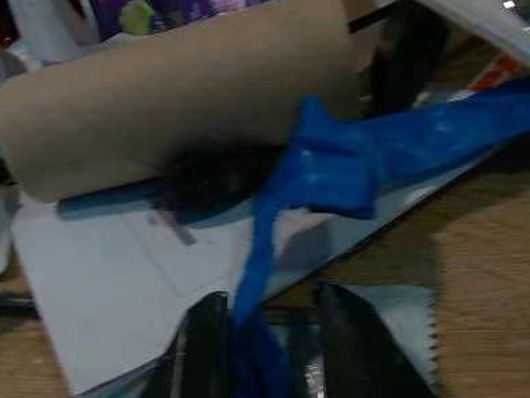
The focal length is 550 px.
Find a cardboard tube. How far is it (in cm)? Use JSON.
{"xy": [188, 92], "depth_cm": 13.1}
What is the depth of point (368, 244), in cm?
12.9
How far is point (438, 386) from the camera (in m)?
0.108
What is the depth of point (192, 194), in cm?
14.0
